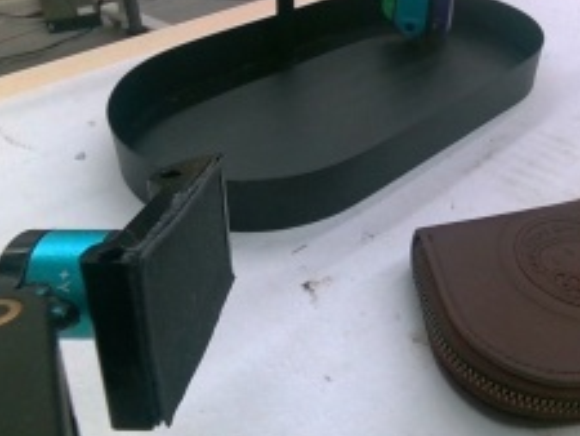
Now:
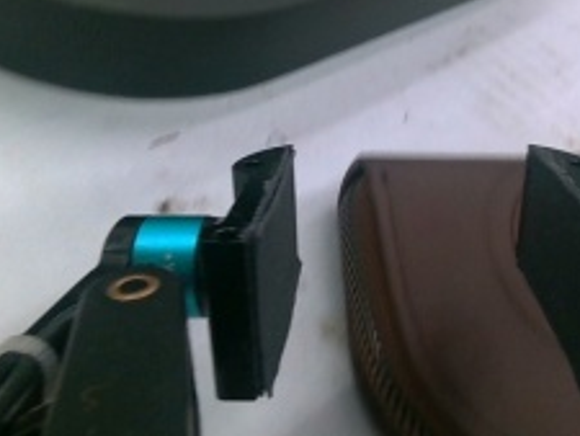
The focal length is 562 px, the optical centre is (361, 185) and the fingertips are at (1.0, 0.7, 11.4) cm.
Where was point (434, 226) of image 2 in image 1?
[466, 261]
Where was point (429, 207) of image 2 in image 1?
[461, 251]
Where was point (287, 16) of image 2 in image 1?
[358, 160]
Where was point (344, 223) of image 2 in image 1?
[415, 275]
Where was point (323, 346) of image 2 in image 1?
[414, 349]
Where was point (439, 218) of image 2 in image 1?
[469, 256]
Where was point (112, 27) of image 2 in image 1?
[260, 188]
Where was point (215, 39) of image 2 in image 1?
[318, 184]
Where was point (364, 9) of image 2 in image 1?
[409, 143]
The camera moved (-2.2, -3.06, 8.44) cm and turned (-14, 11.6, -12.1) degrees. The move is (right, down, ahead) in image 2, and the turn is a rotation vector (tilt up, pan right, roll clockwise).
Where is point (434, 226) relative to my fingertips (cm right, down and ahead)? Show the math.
Same point in image 1: (466, 261)
Lens distortion: small
With the camera's turn undone = (466, 261) rotated by (14, -11.6, 12.1) degrees = (348, 131)
Shift in y = 131 - 226 = -95 px
Pixels from centre = 131 - 185 = -54 px
Depth = (focal length × move down - pixels from centre × move ahead) / shift = (562 × (-3.06) - (-54) × 8.44) / (-95) = (-1719.72 - (-455.76)) / (-95) = -1263.96 / (-95) = 13.3 cm
Right of the camera = (x - centre x) × depth / focal length = (434 - 361) × 13.3 / 562 = 1.7 cm
Down from the camera = (y - centre y) × depth / focal length = (226 - 185) × 13.3 / 562 = 1.0 cm
From the fingertips = (right, down, depth) - fingertips = (1.7, 1.0, 13.3) - (1.0, 0.7, 11.4) = (0.7, 0.3, 1.9) cm
Would closing now pinch that exact spot? no
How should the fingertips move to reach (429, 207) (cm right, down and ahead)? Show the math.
Same point in image 1: (461, 251)
Lens distortion: small
With the camera's turn undone = (461, 251) rotated by (14, -11.6, 12.1) degrees = (345, 121)
Shift in y = 121 - 207 = -86 px
Pixels from centre = 121 - 185 = -64 px
Depth = (focal length × move down - pixels from centre × move ahead) / shift = (562 × (-3.06) - (-64) × 8.44) / (-86) = (-1719.72 - (-540.16)) / (-86) = -1179.56 / (-86) = 13.7 cm
Right of the camera = (x - centre x) × depth / focal length = (429 - 361) × 13.7 / 562 = 1.7 cm
Down from the camera = (y - centre y) × depth / focal length = (207 - 185) × 13.7 / 562 = 0.5 cm
From the fingertips = (right, down, depth) - fingertips = (1.7, 0.5, 13.7) - (1.0, 0.7, 11.4) = (0.7, -0.2, 2.3) cm
Would closing now pinch that exact spot? no
